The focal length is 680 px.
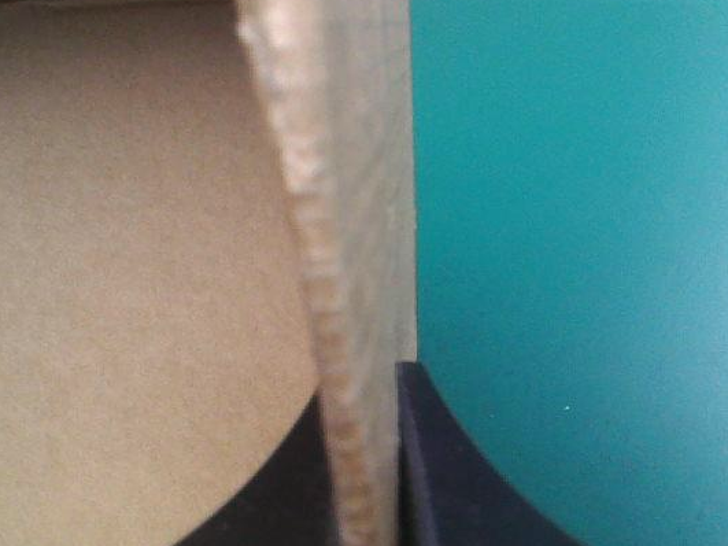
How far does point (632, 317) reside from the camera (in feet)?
1.209

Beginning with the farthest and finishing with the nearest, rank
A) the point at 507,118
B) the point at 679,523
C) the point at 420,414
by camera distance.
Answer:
the point at 507,118 → the point at 679,523 → the point at 420,414

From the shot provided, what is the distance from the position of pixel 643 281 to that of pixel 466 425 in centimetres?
12.8

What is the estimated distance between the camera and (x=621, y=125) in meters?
0.409

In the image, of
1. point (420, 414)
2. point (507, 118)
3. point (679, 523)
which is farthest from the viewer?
point (507, 118)

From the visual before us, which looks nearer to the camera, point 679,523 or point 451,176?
point 679,523

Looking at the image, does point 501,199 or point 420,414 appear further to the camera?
point 501,199

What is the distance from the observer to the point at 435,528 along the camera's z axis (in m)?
0.072

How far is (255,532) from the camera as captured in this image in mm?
71

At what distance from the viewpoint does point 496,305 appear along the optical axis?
1.356 feet

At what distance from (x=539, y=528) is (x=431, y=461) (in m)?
0.017

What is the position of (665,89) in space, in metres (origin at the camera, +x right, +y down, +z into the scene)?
(0.181, -0.110, 0.402)

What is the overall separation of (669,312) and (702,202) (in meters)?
0.064

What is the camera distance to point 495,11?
0.496 metres

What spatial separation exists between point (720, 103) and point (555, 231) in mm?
115

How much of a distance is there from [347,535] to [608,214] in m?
0.358

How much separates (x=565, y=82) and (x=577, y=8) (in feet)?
0.195

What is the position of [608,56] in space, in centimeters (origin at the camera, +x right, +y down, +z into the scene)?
(15.7, -13.9, 43.1)

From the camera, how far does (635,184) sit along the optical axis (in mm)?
392

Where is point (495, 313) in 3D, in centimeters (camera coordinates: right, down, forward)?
(8.0, 2.4, 41.2)

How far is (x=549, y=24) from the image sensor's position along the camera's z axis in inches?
18.30

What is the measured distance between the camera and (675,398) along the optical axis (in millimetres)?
345
